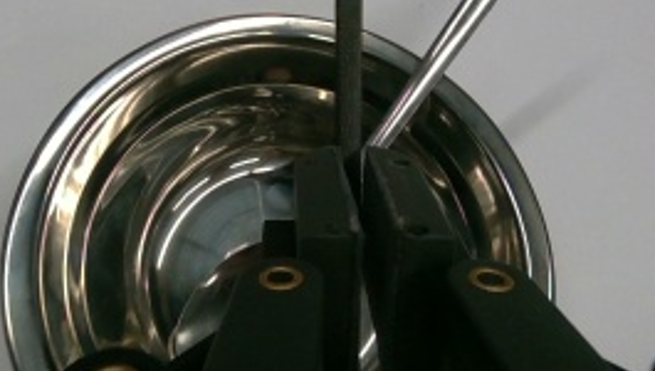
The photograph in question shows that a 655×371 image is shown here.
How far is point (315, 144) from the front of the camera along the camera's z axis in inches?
7.19

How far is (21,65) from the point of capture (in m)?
0.192

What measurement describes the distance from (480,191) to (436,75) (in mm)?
37

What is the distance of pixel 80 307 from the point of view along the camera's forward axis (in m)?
0.133

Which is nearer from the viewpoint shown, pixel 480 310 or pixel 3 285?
pixel 480 310

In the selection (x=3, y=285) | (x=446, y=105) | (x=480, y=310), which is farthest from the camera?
(x=446, y=105)

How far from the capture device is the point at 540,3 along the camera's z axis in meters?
0.254

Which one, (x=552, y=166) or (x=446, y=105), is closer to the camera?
(x=446, y=105)

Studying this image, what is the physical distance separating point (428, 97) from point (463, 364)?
10.5cm

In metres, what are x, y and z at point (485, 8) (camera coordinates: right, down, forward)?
(0.046, -0.052, 0.157)

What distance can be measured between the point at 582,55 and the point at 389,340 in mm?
214

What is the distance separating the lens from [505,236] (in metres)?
0.154

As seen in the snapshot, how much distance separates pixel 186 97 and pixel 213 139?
1.9 centimetres

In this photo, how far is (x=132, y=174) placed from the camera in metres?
0.154

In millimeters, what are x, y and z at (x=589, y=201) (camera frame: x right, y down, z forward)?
(104, 6, 219)

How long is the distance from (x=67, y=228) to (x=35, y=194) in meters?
0.012

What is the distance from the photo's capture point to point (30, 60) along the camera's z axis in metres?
0.194

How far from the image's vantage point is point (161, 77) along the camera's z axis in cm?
14.9

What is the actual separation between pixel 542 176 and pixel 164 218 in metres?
0.147

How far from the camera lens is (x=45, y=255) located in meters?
0.124

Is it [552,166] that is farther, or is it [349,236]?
[552,166]

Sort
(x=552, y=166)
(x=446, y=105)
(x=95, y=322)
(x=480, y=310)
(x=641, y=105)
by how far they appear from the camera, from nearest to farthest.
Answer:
(x=480, y=310) → (x=95, y=322) → (x=446, y=105) → (x=552, y=166) → (x=641, y=105)

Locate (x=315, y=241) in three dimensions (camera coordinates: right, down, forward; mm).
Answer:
(-2, 8, 79)
